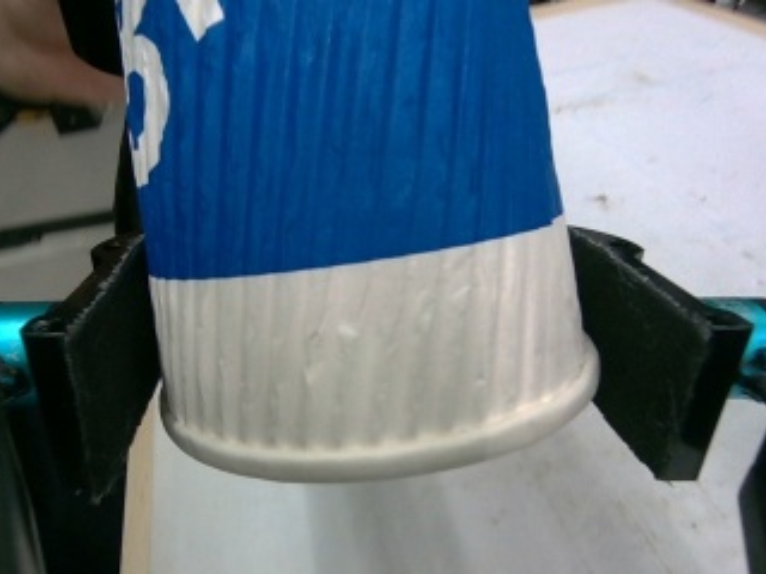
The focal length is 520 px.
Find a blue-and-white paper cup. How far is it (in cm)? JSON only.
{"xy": [379, 352], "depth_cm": 6.9}
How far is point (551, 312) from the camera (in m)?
0.08
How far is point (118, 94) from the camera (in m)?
0.22
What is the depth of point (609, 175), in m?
0.32
